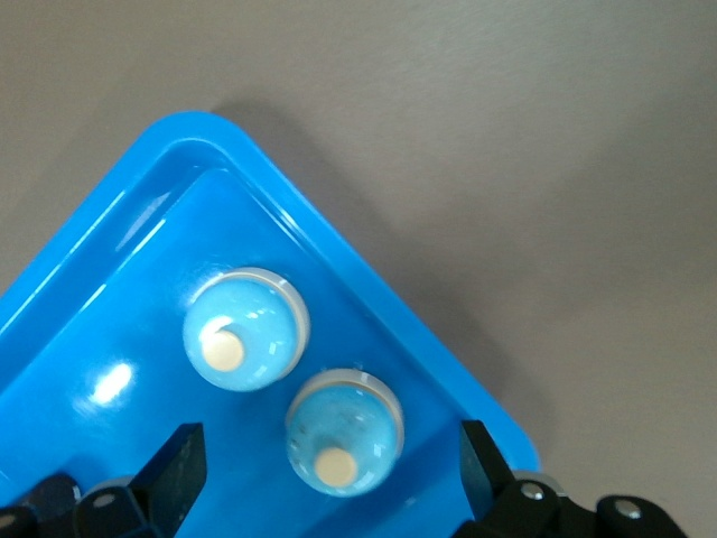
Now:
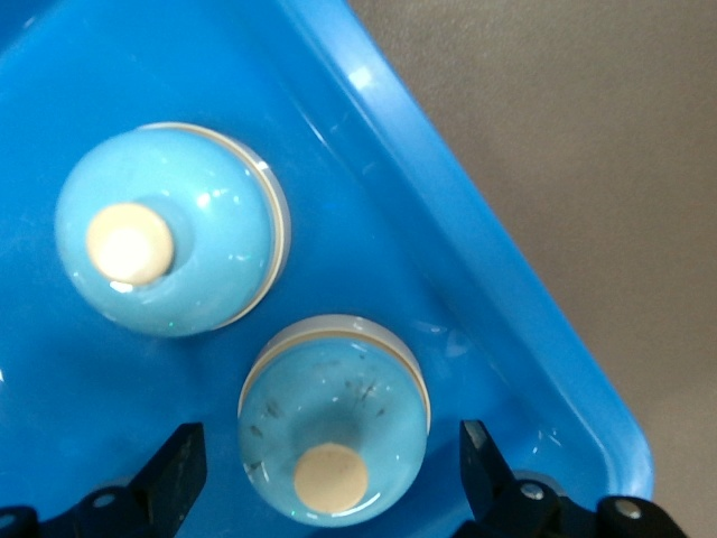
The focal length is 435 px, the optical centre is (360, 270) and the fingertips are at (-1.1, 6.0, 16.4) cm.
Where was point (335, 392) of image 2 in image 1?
[336, 419]
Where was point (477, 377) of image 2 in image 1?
[432, 401]
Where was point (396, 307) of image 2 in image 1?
[377, 361]
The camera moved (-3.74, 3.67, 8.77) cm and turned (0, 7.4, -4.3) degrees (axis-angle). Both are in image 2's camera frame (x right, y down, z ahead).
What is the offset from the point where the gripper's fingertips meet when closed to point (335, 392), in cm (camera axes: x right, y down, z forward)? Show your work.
Match in image 1: (336, 419)
Lens distortion: small
With the camera's turn undone = (336, 419) rotated by (0, -7.4, 4.3) degrees = (268, 417)
Disparity in x = 268 - 335 = -67 px
Pixels from centre = 268 - 360 = -92 px
Depth = (focal length × move right - pixels from centre × move ahead) / disparity = (435 × (-3.74) - (-92) × 8.77) / (-67) = (-1626.9 - (-806.84)) / (-67) = -820.06 / (-67) = 12.2 cm
Right of the camera = (x - centre x) × depth / focal length = (335 - 360) × 12.2 / 435 = -0.7 cm
Down from the camera = (y - centre y) × depth / focal length = (392 - 270) × 12.2 / 435 = 3.4 cm
From the fingertips = (right, down, depth) - fingertips = (-0.7, 3.4, 12.2) - (-1.1, 6.0, 16.4) = (0.4, -2.6, -4.2) cm
Between the fingers? no
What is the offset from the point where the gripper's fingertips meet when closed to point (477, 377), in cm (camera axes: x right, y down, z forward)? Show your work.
Match in image 1: (432, 401)
Lens distortion: small
With the camera's turn undone = (432, 401) rotated by (0, -7.4, 4.3) degrees = (365, 402)
Disparity in x = 365 - 477 = -112 px
Pixels from centre = 365 - 360 = 5 px
Depth = (focal length × move right - pixels from centre × move ahead) / disparity = (435 × (-3.74) - 5 × 8.77) / (-112) = (-1626.9 - 43.85) / (-112) = -1670.75 / (-112) = 14.9 cm
Right of the camera = (x - centre x) × depth / focal length = (477 - 360) × 14.9 / 435 = 4.0 cm
Down from the camera = (y - centre y) × depth / focal length = (377 - 270) × 14.9 / 435 = 3.7 cm
From the fingertips = (right, down, depth) - fingertips = (4.0, 3.7, 14.9) - (-1.1, 6.0, 16.4) = (5.1, -2.3, -1.5) cm
Between the fingers? no
